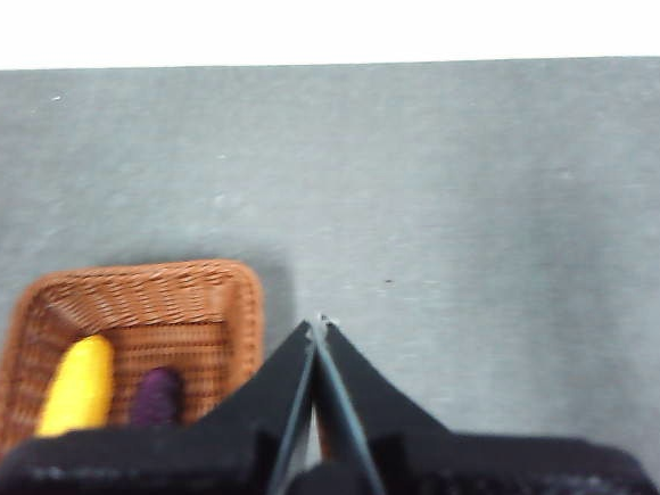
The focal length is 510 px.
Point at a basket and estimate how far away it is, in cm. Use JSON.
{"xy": [130, 304], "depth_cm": 43.0}
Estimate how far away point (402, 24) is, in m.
0.542
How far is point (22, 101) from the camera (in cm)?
58.3
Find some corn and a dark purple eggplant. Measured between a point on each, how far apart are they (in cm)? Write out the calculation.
Corn: at (77, 386), depth ≈ 38.3 cm
Dark purple eggplant: at (156, 395), depth ≈ 37.9 cm
Difference across the image ≈ 6.0 cm
Depth difference = 38.3 − 37.9 = 0.4 cm
Straight-line distance = √(difference across the image² + depth difference²) = √(6.0² + 0.4²) = 6.0 cm
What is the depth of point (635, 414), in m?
0.413
